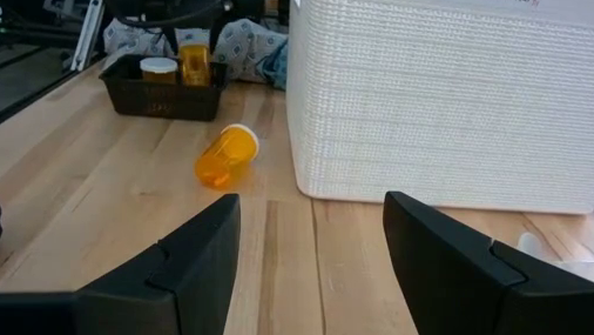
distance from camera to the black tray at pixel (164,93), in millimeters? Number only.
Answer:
470
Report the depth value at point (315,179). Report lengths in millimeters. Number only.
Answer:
375
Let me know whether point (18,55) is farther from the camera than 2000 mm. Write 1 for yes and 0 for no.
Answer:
1
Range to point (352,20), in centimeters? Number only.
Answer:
28.4
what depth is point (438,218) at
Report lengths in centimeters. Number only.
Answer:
8.9
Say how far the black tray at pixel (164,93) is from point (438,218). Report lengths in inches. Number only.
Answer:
17.4
